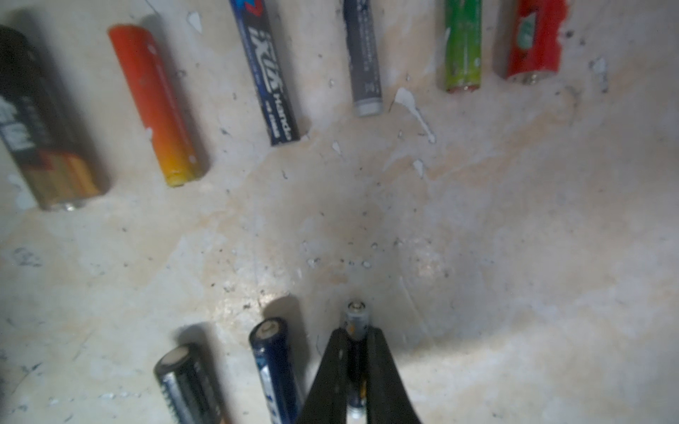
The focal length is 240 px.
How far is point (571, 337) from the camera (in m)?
0.100
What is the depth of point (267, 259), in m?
0.089
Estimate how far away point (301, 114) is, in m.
0.079
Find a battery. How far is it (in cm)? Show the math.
Location: (270, 343)
Endpoints: (259, 374), (292, 369)
Size in the image = √((292 − 259)² + (374 − 369)²) = 33 px
Actual size ≈ 1.1 cm
Depth = focal length × actual size / size in the image = 240 × 1.1 / 33 = 8.0 cm
